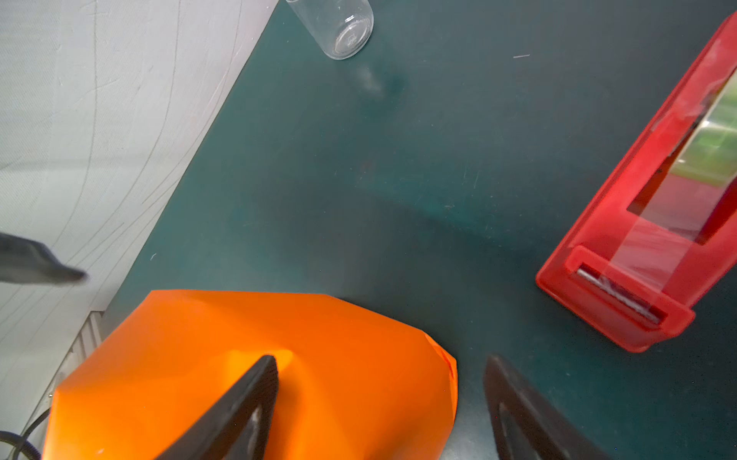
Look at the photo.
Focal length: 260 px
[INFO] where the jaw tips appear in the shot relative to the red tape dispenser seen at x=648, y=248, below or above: Below
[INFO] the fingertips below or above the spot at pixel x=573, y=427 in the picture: Above
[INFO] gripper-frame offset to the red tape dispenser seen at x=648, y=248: Right 11.6 cm, then up 2.9 cm, then forward 3.0 cm
